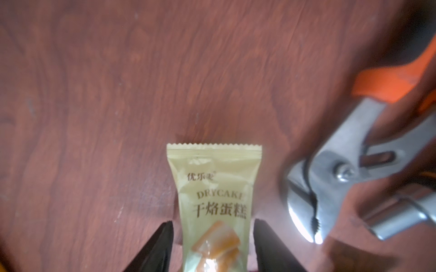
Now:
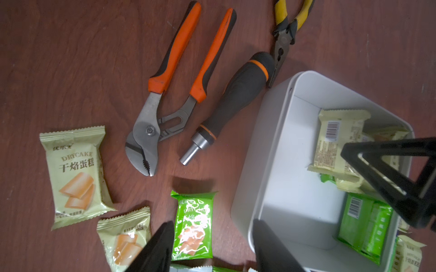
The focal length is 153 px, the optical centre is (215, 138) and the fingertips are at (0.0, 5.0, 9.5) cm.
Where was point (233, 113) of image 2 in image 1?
out of view
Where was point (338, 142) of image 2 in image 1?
out of view
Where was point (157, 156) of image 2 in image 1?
[336, 214]
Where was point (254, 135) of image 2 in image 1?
out of view
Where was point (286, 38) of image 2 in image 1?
out of view
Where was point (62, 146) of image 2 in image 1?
[200, 175]
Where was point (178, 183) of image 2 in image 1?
[339, 251]
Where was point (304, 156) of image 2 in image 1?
out of view
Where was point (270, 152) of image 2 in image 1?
out of view
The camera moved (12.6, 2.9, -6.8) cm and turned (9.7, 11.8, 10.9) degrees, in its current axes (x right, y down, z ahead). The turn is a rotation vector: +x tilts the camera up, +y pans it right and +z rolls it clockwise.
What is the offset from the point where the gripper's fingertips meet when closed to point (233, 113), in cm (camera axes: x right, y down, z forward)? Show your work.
Match in image 1: out of view, so can't triangulate
Depth by eye: about 17.3 cm
Right of the camera: about 2.1 cm
Down from the camera: about -2.6 cm
From the fingertips = (right, down, depth) - fingertips = (2.1, -2.6, 17.3) - (0.0, 5.0, 9.5) = (2.1, -7.6, 7.8) cm
Between the fingers? no
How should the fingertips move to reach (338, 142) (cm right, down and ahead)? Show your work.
Match in image 1: out of view, so can't triangulate
Depth by eye: about 19.7 cm
Right of the camera = (x - centre x) * depth / focal length = (338 - 215) * 19.7 / 153 = 15.8 cm
Down from the camera = (y - centre y) * depth / focal length = (142 - 138) * 19.7 / 153 = 0.5 cm
From the fingertips = (right, down, depth) - fingertips = (15.8, 0.5, 19.7) - (0.0, 5.0, 9.5) = (15.8, -4.5, 10.2) cm
Between the fingers? no
